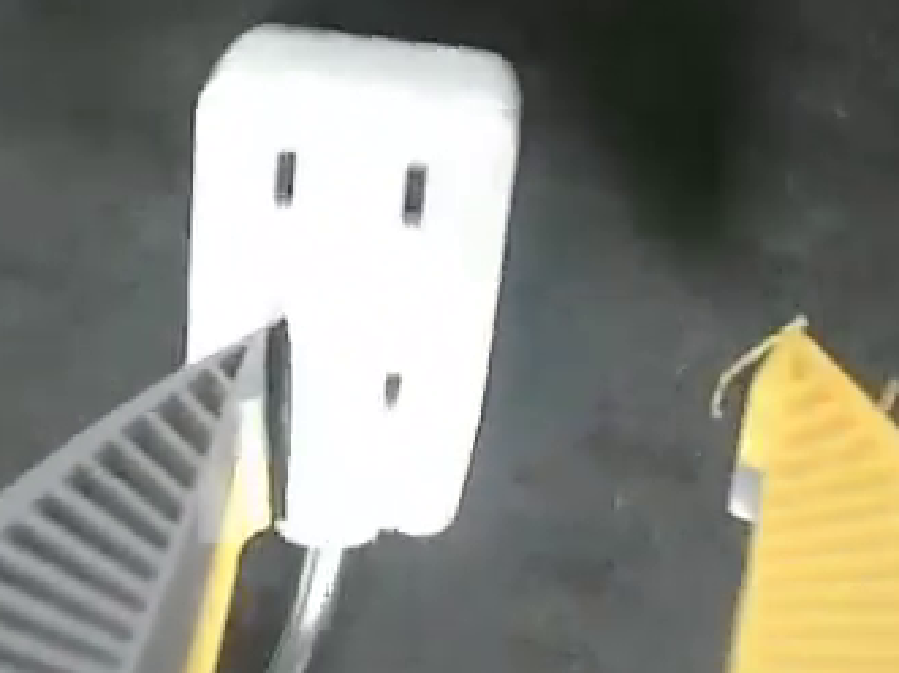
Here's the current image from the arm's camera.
What does the white outlet block at (x=357, y=156) measure across? Report lengths in centimeters. Roughly 3.2 cm.
Depth reading at the white outlet block at (x=357, y=156)? Report lengths in centimeters. Roughly 12.1 cm.
